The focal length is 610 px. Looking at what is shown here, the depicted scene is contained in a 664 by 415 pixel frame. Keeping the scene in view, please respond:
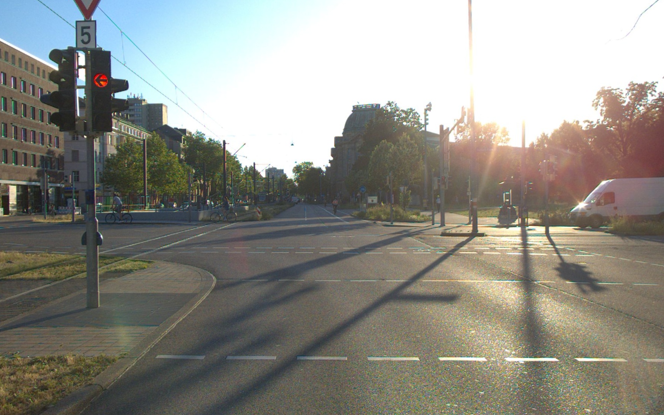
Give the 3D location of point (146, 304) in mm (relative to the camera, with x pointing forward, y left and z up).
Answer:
(8891, 2720, -1354)

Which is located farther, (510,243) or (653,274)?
(510,243)

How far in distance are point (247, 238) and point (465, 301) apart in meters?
16.4

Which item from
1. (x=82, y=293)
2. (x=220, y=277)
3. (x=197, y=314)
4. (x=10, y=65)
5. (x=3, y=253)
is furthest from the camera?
(x=10, y=65)

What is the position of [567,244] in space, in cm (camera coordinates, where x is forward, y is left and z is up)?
(2130, -821, -124)

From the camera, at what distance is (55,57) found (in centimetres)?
824

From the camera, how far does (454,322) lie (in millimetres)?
7778

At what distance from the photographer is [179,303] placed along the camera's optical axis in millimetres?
9016

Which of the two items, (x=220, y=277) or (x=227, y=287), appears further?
(x=220, y=277)

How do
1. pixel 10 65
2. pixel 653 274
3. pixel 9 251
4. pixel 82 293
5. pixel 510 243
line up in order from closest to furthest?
pixel 82 293
pixel 653 274
pixel 9 251
pixel 510 243
pixel 10 65

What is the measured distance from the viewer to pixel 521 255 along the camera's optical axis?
1749cm

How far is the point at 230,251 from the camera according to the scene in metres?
18.4

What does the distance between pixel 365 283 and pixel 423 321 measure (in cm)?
345

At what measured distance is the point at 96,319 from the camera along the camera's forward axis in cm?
783

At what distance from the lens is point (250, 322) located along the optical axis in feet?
25.3

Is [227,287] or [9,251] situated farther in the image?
[9,251]

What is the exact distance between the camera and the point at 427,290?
10.6 meters

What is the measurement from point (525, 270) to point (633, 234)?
15144mm

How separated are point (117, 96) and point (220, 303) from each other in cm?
328

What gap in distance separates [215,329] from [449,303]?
3788mm

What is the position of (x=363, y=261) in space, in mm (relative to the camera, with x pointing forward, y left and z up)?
(15493, -793, -1318)

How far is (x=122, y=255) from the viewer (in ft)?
57.4

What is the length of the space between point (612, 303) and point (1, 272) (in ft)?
40.0
